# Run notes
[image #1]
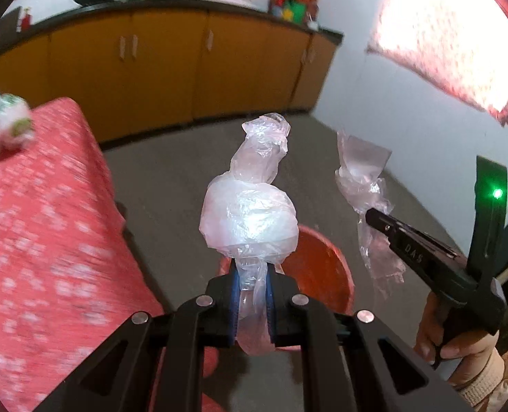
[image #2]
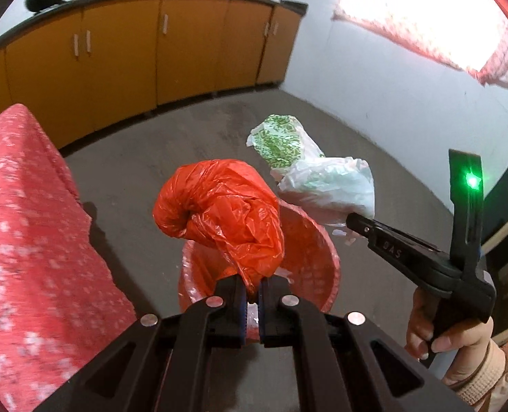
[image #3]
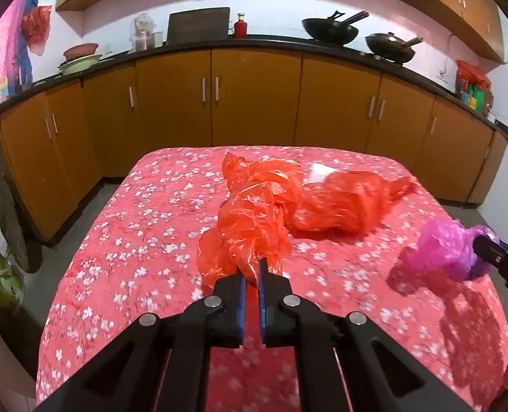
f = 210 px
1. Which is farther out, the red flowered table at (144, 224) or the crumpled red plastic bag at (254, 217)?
red flowered table
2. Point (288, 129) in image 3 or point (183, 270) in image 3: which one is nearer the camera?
point (183, 270) in image 3
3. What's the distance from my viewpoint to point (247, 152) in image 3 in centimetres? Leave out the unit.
36.1
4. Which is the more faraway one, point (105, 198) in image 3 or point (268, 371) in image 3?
point (105, 198) in image 3
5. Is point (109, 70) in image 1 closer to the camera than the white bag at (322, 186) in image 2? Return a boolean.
false
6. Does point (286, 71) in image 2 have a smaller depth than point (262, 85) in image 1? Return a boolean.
false
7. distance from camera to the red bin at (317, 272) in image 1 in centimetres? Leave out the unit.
48.2
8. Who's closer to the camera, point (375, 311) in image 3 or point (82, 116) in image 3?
point (375, 311) in image 3
